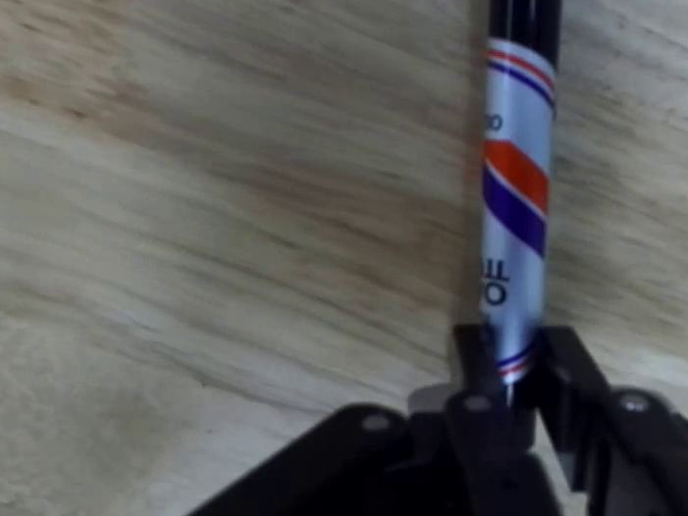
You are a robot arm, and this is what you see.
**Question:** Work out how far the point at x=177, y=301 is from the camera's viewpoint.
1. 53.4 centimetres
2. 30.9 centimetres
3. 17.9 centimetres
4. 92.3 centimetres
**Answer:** 3

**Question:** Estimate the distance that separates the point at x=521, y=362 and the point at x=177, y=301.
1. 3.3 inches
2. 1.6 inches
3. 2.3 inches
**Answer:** 1

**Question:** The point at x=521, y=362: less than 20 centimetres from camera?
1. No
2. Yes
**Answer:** 2

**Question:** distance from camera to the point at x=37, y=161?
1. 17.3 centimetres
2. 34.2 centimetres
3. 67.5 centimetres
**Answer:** 1

